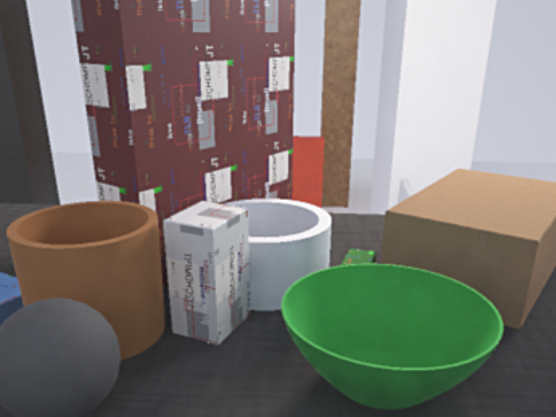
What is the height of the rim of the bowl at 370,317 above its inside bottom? ~4 cm
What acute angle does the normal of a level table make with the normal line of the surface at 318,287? ~67 degrees
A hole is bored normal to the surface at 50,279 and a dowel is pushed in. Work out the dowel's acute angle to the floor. ~1 degree
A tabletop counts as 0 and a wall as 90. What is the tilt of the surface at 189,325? ~90 degrees
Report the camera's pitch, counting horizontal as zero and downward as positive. ~18 degrees
